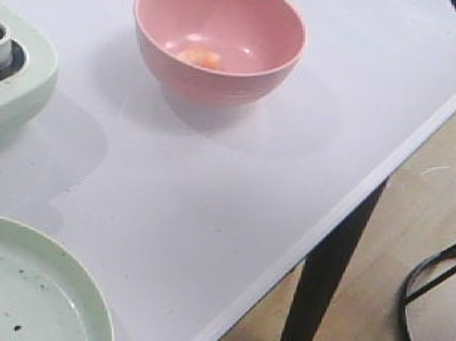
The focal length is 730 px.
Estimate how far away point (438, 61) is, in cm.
67.6
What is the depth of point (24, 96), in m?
0.474
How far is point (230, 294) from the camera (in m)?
0.467
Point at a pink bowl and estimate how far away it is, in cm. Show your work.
Position in the image: (221, 37)
Edge pixels: (137, 38), (304, 38)
Span in the image = 304 − 137 = 167 px
Actual span ≈ 13.4 cm
Depth = focal length × actual span ÷ span in the image = 730 × 13.4 ÷ 167 = 58.6 cm
